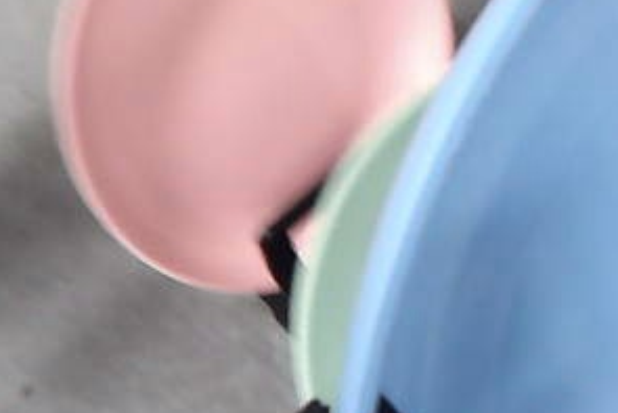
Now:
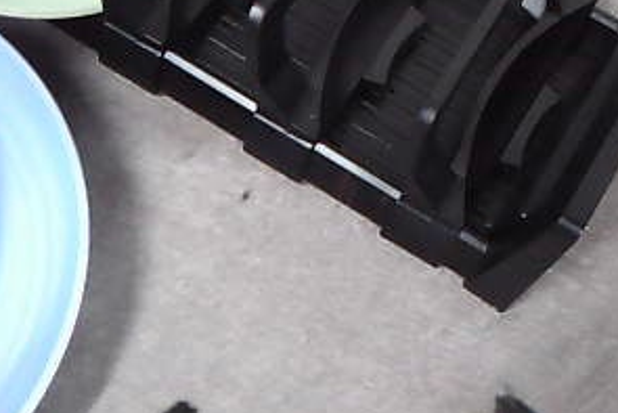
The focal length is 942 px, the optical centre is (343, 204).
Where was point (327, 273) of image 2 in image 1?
out of view
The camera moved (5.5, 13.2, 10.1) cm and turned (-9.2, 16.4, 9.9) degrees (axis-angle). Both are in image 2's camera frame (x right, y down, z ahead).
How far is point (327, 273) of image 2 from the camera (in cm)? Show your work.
Match in image 1: out of view, so can't triangulate
Estimated depth ~ 32.2 cm
